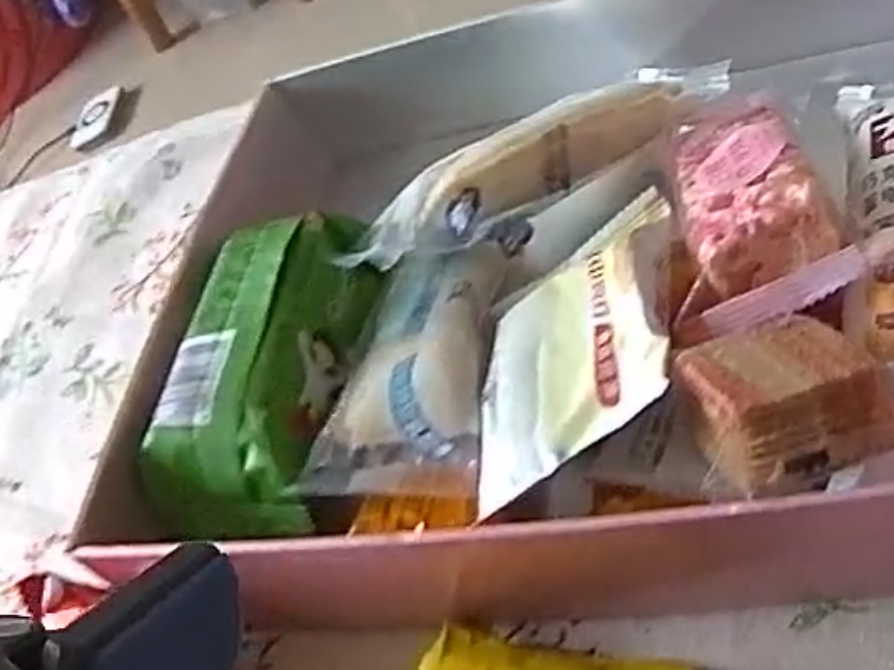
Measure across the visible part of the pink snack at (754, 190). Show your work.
True span: about 3.6 cm
Opposite edges: (680, 224), (809, 166)
Span in the image = sqrt((809 - 680)^2 + (224 - 166)^2) = 141 px
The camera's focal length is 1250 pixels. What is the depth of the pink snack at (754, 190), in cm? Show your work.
Distance from the camera = focal length * true span / span in the image = 1250 * 3.6 / 141 = 31.9 cm
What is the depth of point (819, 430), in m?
0.249
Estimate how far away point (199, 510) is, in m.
0.333
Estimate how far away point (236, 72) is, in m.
1.313
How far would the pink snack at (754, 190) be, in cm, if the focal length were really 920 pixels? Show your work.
Distance from the camera = focal length * true span / span in the image = 920 * 3.6 / 141 = 23.5 cm
